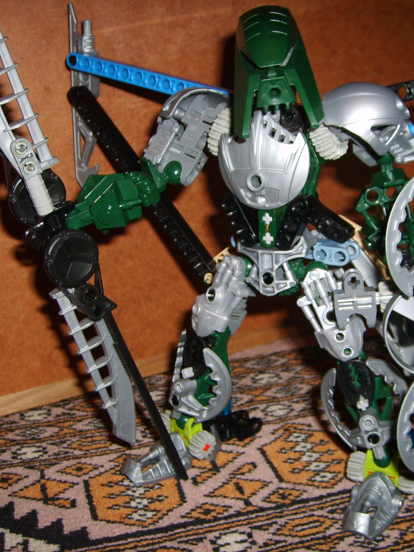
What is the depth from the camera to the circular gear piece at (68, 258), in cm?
30.5
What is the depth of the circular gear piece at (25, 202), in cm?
30.7
